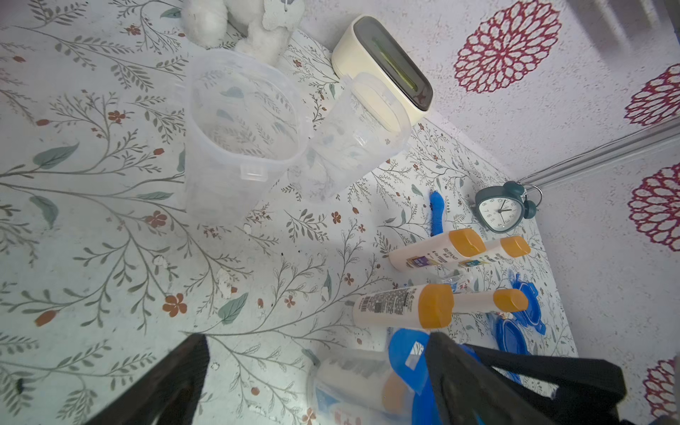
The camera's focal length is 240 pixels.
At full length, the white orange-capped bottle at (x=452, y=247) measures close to 118 millimetres.
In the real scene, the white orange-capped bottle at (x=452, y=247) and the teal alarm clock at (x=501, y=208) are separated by 312 millimetres, point to point.
